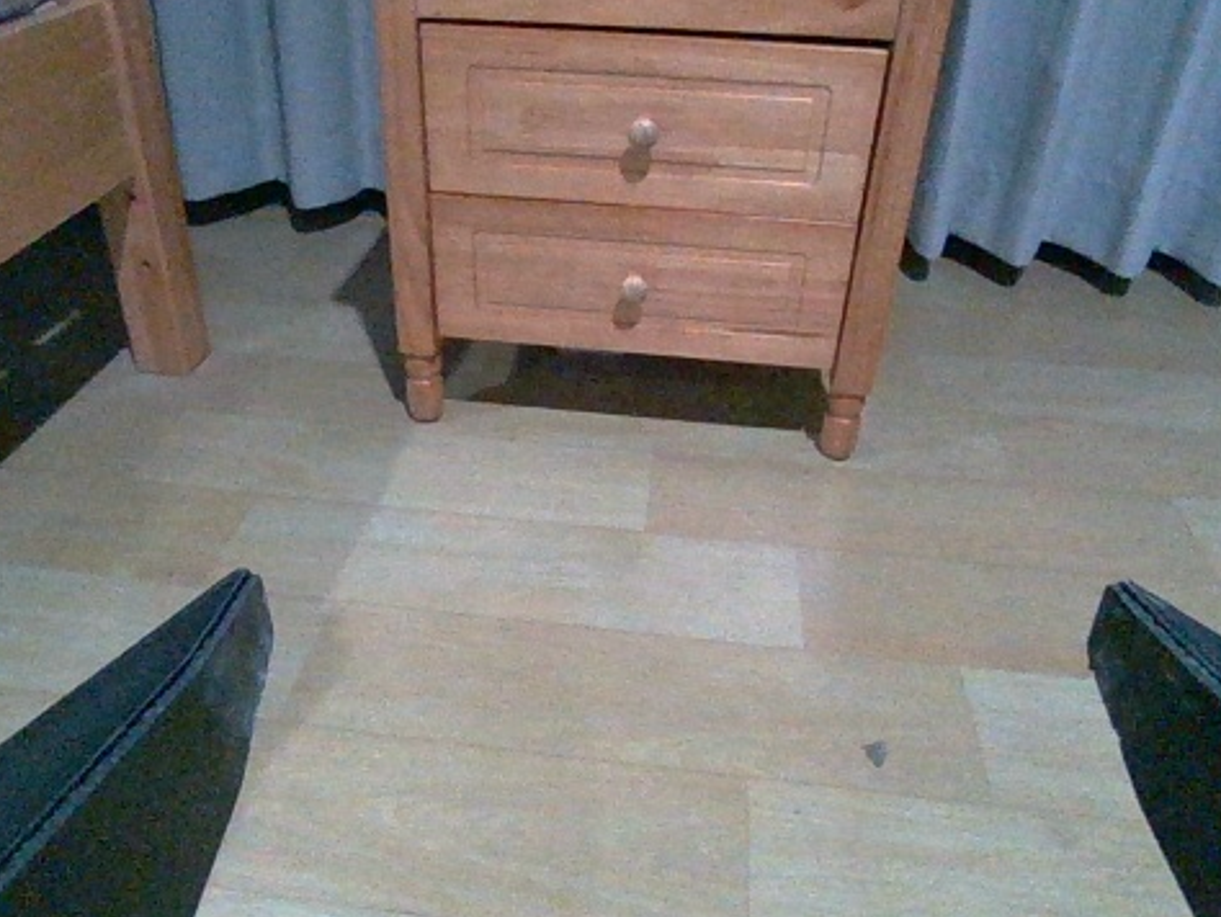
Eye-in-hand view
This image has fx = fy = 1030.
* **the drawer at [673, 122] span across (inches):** 5.4
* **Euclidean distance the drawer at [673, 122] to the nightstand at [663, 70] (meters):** 0.042
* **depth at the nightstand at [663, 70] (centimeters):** 81.0
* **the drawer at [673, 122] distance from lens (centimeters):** 82.9
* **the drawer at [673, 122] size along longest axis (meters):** 0.361
